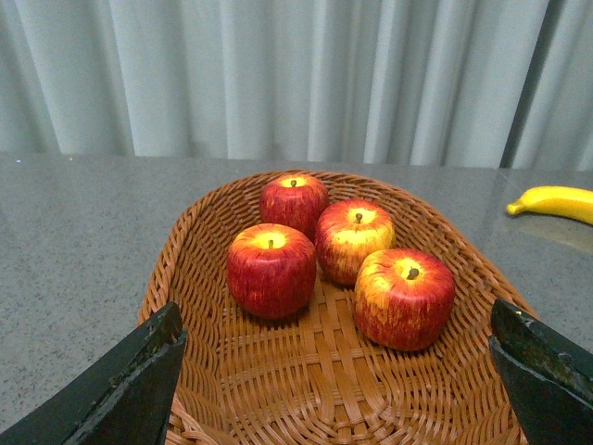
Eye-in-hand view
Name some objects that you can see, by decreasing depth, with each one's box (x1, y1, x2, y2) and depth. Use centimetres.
- light gray curtain: [0, 0, 593, 170], 59.5 cm
- yellow banana: [507, 185, 593, 224], 47.4 cm
- red apple: [259, 173, 330, 242], 34.2 cm
- red apple: [315, 198, 395, 286], 30.6 cm
- red apple: [227, 223, 317, 319], 25.5 cm
- brown wicker basket: [139, 172, 533, 445], 24.9 cm
- red apple: [354, 248, 455, 351], 23.9 cm

